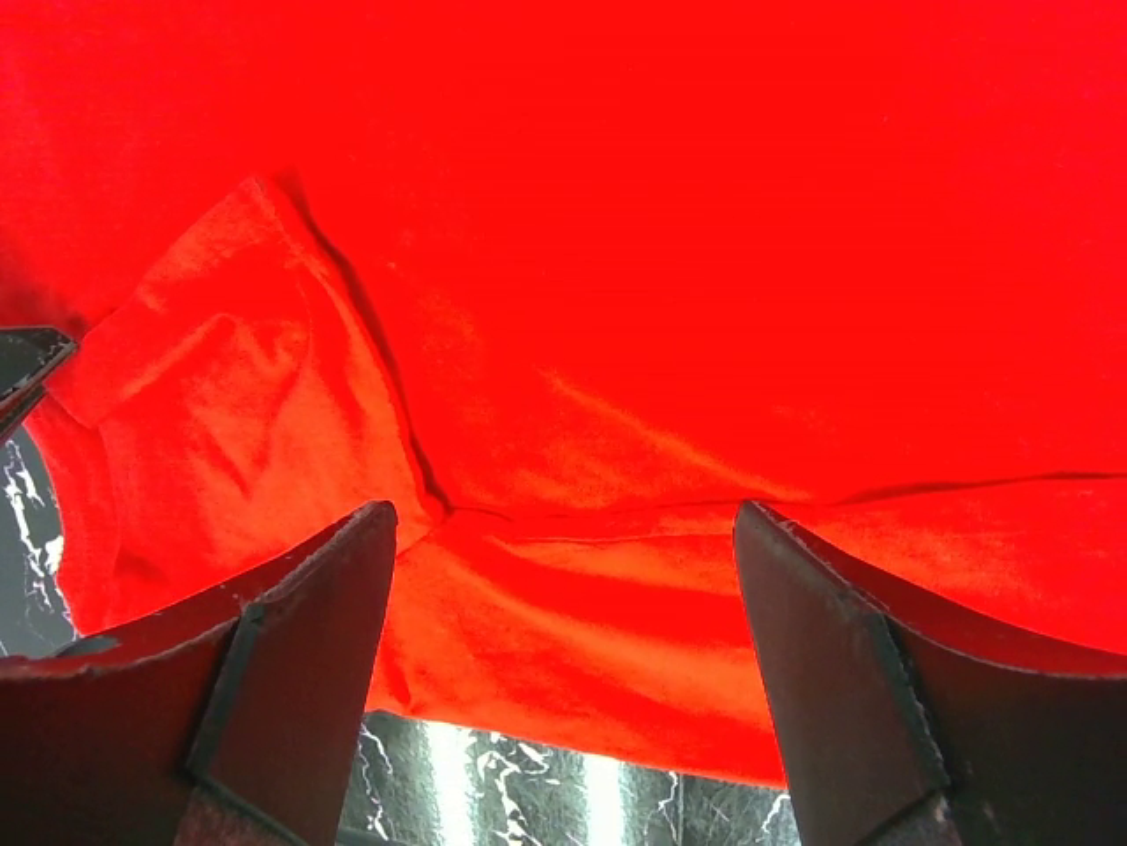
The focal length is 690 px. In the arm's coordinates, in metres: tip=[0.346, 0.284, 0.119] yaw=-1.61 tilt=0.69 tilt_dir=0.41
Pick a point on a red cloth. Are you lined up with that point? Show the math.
Red cloth: pixel (576, 277)
Going straight down, the gripper lands at: (665, 412)
Error right in the image ≈ -0.031 m
Error up in the image ≈ 0.047 m
Image right, in the arm's axes = (cos(yaw), sin(yaw)) = (cos(-1.61), sin(-1.61)) = (-0.039, -0.999)
Image up, in the arm's axes = (-sin(yaw), cos(yaw)) = (0.999, -0.039)
Move = error right × image right + error up × image up = -0.031 × (-0.039, -0.999) + 0.047 × (0.999, -0.039) = (0.048, 0.029) m
Goal = tip + move = (0.346, 0.284) + (0.048, 0.029) = (0.394, 0.313) m
Distance to move = √(0.048² + 0.029²) = 0.056 m
Lined up (within 0.02 m)? 0.056 ≥ 0.02, so no
